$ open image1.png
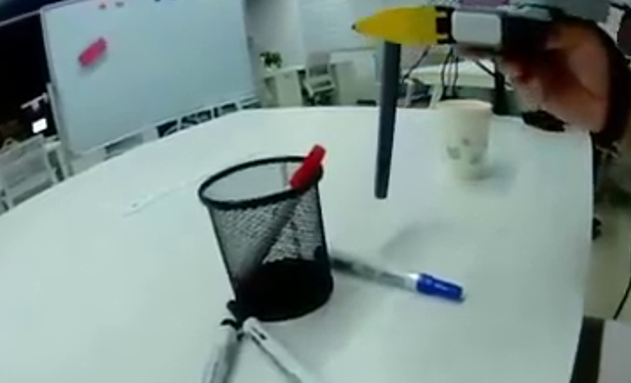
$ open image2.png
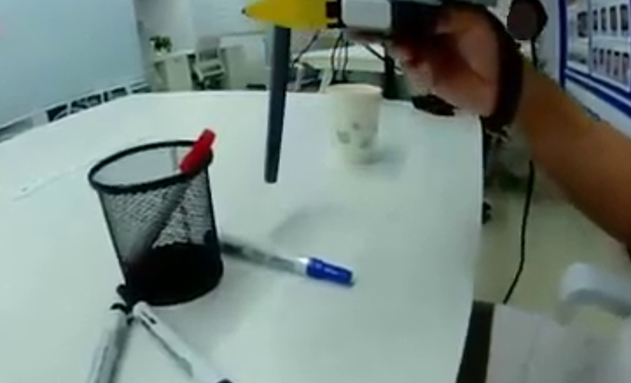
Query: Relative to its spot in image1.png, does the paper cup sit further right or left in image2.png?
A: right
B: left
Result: B
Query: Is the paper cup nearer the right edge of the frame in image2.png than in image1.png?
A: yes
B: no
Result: B
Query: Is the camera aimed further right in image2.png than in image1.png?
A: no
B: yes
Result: B
